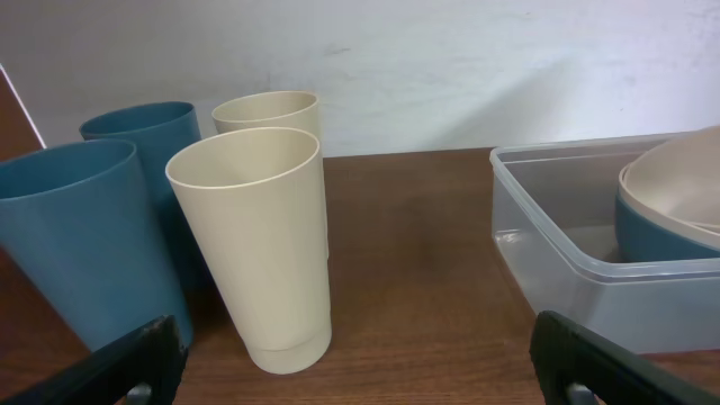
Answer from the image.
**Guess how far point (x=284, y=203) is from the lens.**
The camera is 19.6 cm from point (x=284, y=203).

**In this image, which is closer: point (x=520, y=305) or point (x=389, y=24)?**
Point (x=520, y=305) is the nearer one.

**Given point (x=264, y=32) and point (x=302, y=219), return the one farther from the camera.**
Point (x=264, y=32) is deeper.

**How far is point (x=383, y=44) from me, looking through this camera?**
54.7 cm, roughly.

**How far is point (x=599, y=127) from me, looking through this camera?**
That's 61.0 cm.

